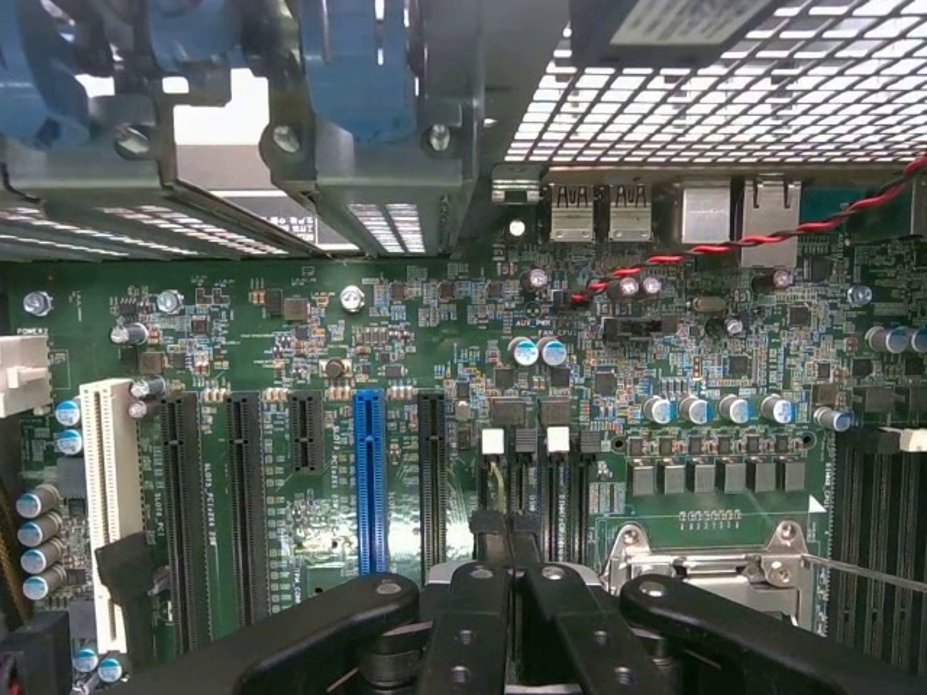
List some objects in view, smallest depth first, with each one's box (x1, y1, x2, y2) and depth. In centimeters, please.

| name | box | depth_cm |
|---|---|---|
| blue plastic part | [0, 0, 90, 149] | 6.5 |
| blue plastic part | [300, 0, 417, 143] | 6.5 |
| perforated metal panel | [506, 0, 927, 167] | 9.7 |
| cylindrical capacitor | [129, 375, 167, 400] | 17.5 |
| cylindrical capacitor | [110, 323, 149, 346] | 17.7 |
| black memory slot | [226, 392, 268, 627] | 18.0 |
| cylindrical capacitor | [17, 511, 62, 547] | 18.1 |
| cylindrical capacitor | [14, 484, 62, 520] | 18.1 |
| cylindrical capacitor | [20, 539, 67, 575] | 18.2 |
| cylindrical capacitor | [23, 565, 67, 601] | 18.2 |
| blue expansion slot | [353, 389, 388, 575] | 18.3 |
| black memory slot | [161, 392, 211, 654] | 18.4 |
| cylindrical capacitor | [643, 397, 672, 424] | 18.6 |
| cylindrical capacitor | [679, 395, 708, 426] | 18.6 |
| cylindrical capacitor | [718, 395, 750, 424] | 18.7 |
| black memory slot | [417, 391, 449, 582] | 18.7 |
| cylindrical capacitor | [760, 394, 794, 424] | 18.8 |
| cylindrical capacitor | [865, 326, 908, 355] | 19.0 |
| cylindrical capacitor | [814, 407, 852, 433] | 19.2 |

